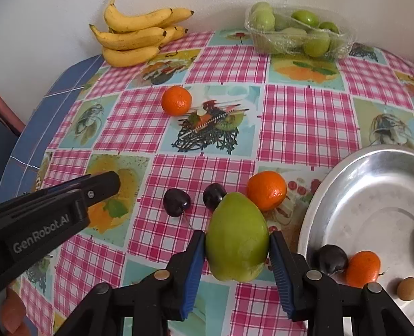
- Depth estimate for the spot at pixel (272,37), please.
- About 0.260 metres.
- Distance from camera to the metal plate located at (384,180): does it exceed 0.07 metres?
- Yes.
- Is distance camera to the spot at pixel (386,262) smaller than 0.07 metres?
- No.
